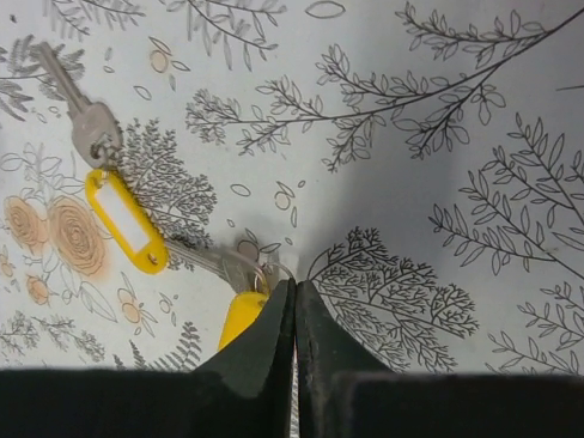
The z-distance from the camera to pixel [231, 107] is 0.15 m.
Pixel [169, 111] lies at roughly 0.17 m from the camera.
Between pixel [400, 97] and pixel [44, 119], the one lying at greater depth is pixel [44, 119].
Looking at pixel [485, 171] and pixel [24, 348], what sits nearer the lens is pixel [485, 171].
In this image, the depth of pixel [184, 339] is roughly 0.20 m.
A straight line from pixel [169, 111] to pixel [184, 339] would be 0.10 m long.
